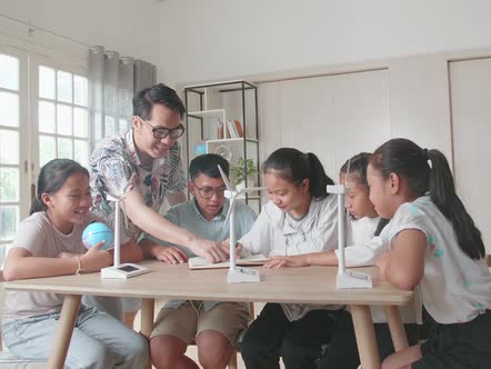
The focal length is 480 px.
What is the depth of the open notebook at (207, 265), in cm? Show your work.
Opposite edges: (187, 263), (267, 260)
Actual span ≈ 25.8 cm
Apparent span = sqrt((267 - 187)^2 + (263 - 260)^2) = 80 px
Distance from the camera = focal length * actual span / apparent span = 480 * 25.8 / 80 = 154.8 cm
